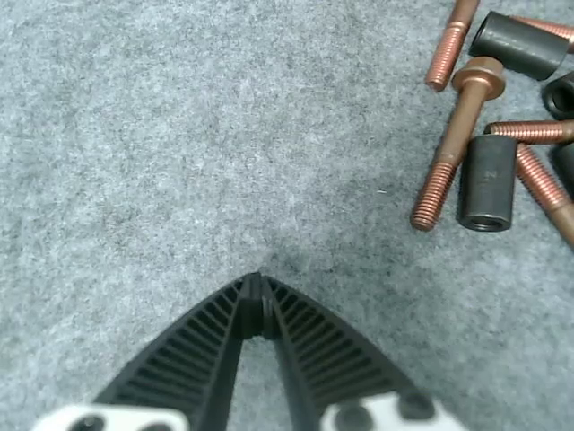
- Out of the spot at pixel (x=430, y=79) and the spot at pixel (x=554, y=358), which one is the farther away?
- the spot at pixel (x=430, y=79)
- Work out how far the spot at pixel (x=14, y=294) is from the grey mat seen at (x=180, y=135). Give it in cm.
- 8.9 centimeters
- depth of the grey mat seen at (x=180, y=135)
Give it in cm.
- 17.3 centimeters
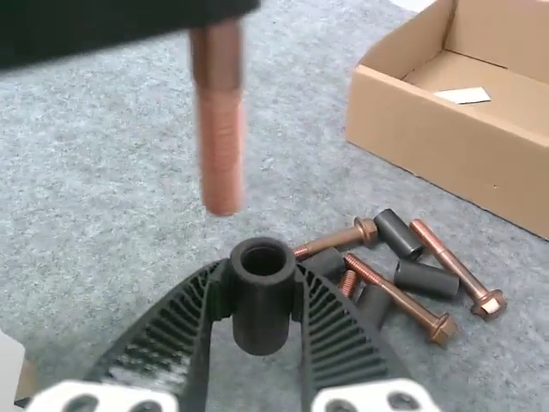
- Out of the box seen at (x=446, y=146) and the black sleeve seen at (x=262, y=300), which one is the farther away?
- the box
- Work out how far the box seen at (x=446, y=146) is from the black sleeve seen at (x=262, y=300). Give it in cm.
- 19.8 centimeters
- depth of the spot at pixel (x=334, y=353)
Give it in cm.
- 9.0 centimeters
